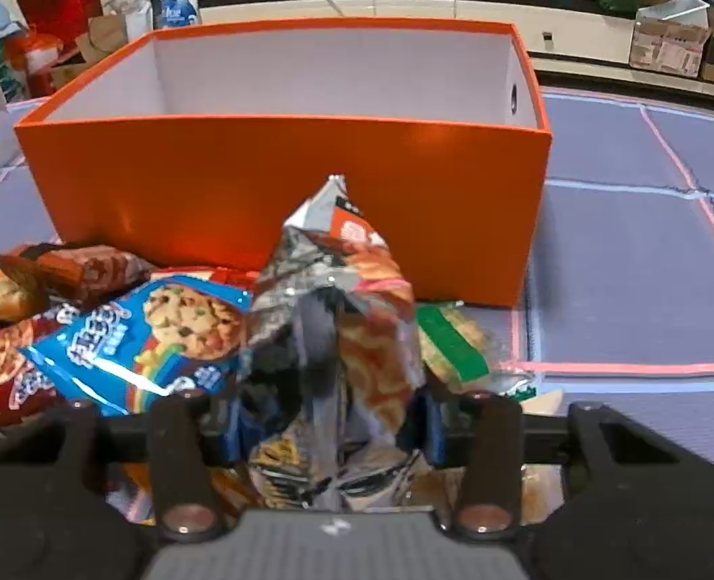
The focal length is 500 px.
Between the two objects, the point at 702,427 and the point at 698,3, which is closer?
the point at 702,427

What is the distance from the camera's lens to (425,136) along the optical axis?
19.6 centimetres

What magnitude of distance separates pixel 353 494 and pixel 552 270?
0.208 metres

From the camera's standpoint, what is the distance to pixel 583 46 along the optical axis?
1304 mm

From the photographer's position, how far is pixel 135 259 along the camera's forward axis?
0.847 ft

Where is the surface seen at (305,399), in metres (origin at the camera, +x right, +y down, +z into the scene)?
(-0.010, 0.022, 0.100)

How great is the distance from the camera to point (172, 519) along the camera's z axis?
0.188 feet

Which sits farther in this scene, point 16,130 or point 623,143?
point 623,143

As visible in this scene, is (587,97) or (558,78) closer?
(587,97)

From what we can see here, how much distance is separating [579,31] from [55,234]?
1502mm

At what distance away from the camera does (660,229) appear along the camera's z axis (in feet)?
0.980

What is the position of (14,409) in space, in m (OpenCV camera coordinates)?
(-0.138, 0.052, 0.166)

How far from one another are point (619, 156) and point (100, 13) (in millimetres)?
1928

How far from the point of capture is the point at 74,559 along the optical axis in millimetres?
47

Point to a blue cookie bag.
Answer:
(162,341)

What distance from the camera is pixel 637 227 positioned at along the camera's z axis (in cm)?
30.2

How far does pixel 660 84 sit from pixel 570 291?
152.0cm

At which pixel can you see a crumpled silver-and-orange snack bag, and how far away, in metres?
(343, 333), 0.094 metres

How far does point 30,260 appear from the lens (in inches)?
8.50
